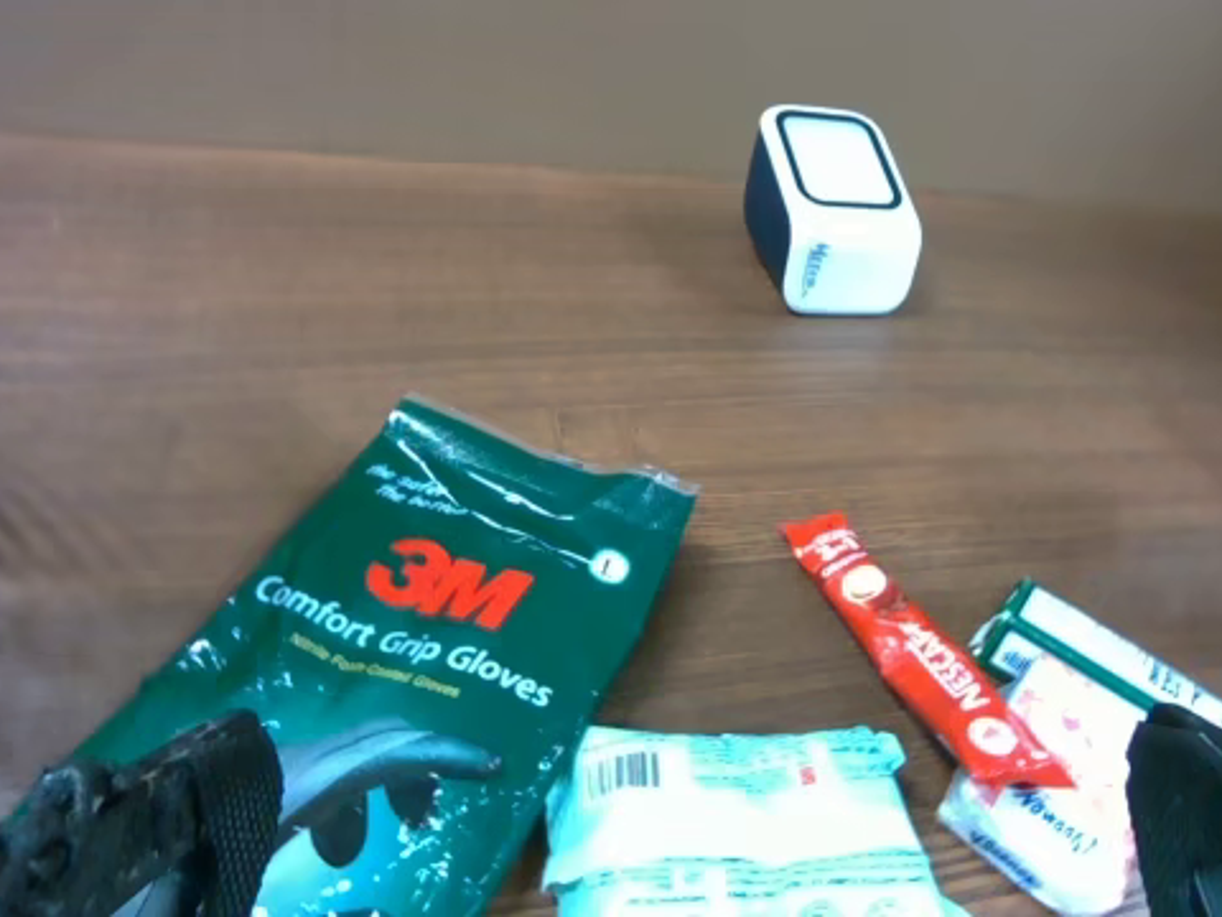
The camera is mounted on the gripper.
The true width of the red sachet near [927, 671] is 3 centimetres.
In camera coordinates, the red sachet near [927, 671] has a depth of 30 centimetres.
